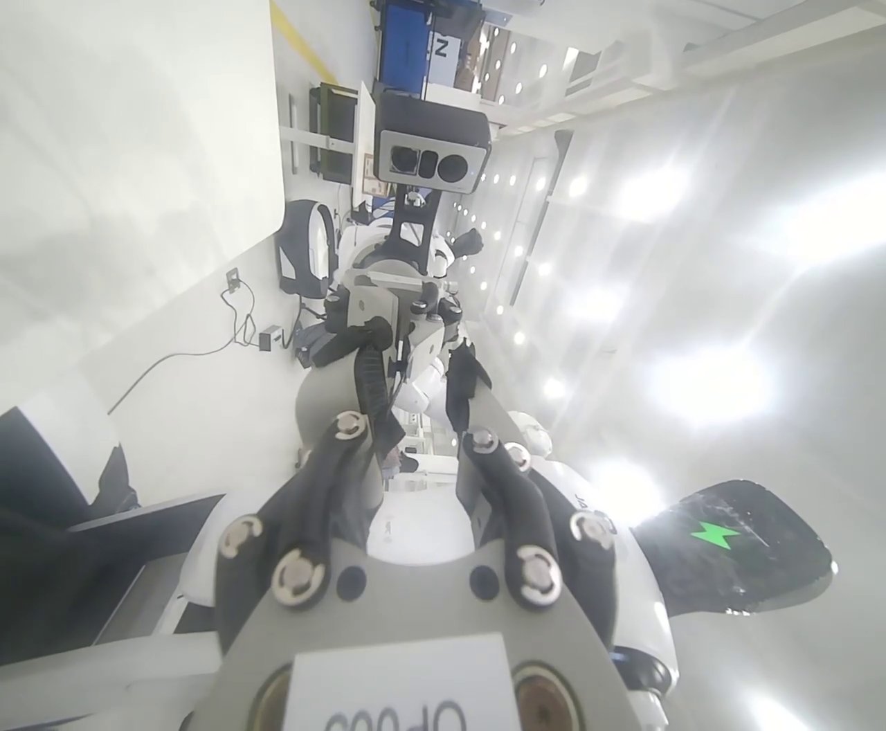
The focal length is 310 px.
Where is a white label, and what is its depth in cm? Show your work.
Position in the image: (396, 681)
Edge pixels: (288, 681), (511, 681)
Apparent size = 511 - 288 = 223 px
Physical size ~ 3.3 cm
Depth = focal length * physical size / apparent size = 310 * 3.3 / 223 = 4.6 cm
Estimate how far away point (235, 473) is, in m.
1.986
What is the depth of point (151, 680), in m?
0.341
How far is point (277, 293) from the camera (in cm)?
232.2
